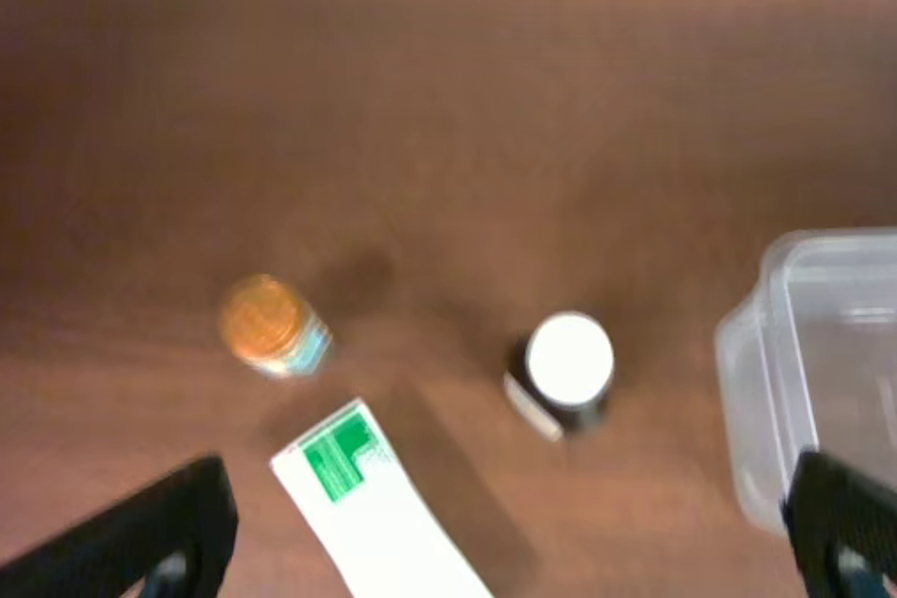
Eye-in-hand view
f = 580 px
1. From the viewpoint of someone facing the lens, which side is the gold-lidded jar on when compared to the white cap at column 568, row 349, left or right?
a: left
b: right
b
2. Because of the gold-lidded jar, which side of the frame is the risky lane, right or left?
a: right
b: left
b
